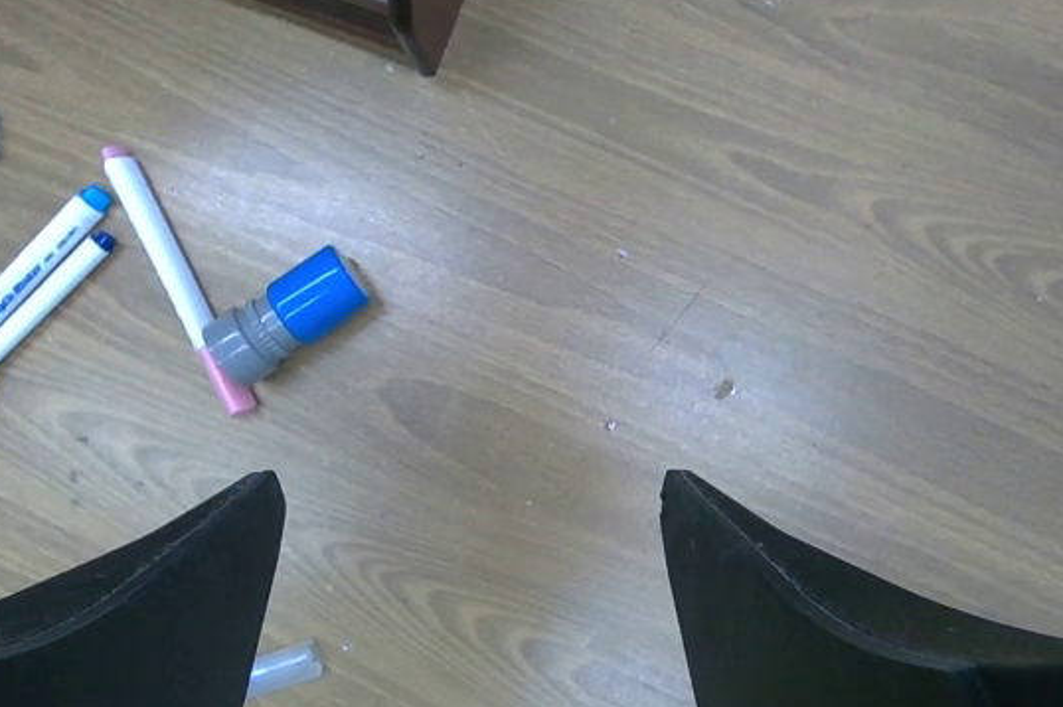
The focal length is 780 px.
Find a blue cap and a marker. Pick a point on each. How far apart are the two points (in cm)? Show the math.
Blue cap: pixel (321, 293), depth ≈ 29.2 cm
Marker: pixel (87, 206), depth ≈ 31.7 cm
Offset in the image plane ≈ 11.0 cm
Depth offset = 31.7 - 29.2 = 2.5 cm
Total distance = √(offset in the image plane² + depth offset²) = √(11.0² + 2.5²) = 11.3 cm
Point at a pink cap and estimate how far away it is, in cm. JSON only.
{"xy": [238, 397], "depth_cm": 31.1}
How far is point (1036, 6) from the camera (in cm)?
29.5
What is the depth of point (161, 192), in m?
0.324
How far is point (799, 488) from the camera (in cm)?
30.2
